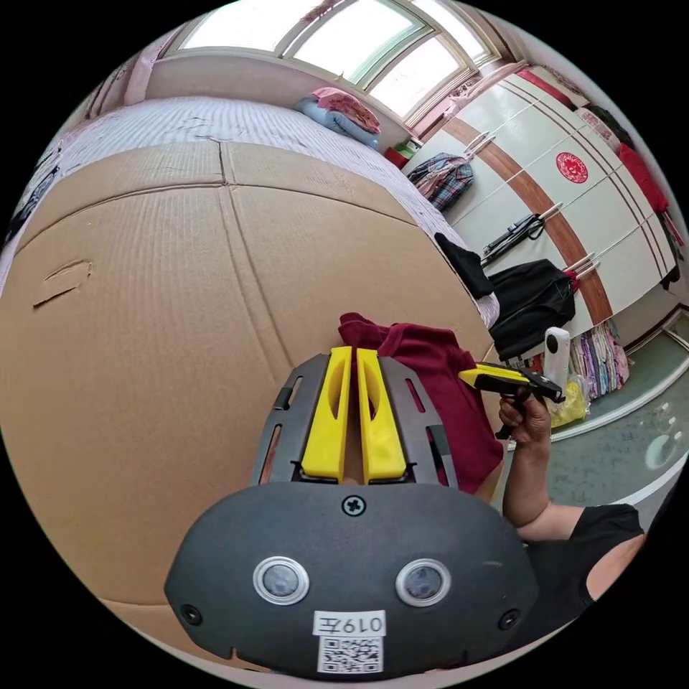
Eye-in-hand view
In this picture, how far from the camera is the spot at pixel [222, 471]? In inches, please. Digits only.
6.3
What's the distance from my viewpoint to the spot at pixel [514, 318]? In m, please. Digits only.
1.746
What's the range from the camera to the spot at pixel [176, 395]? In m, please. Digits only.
0.163
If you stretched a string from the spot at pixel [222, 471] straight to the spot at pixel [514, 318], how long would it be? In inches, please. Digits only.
100.3
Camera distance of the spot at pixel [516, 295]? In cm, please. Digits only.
169.4
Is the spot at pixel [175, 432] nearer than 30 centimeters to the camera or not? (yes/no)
Yes.
